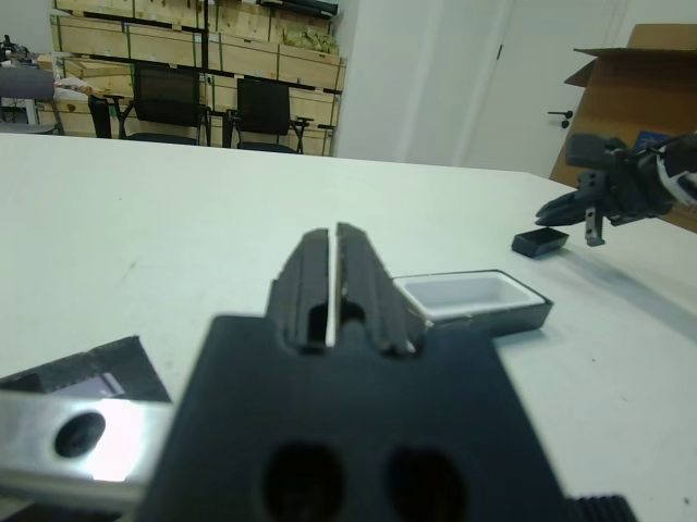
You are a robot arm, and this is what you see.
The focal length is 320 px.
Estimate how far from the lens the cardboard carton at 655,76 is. Roughly 4.5 feet
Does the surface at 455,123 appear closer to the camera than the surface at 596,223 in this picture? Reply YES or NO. NO
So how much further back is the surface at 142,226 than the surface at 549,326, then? Roughly 0.2 feet
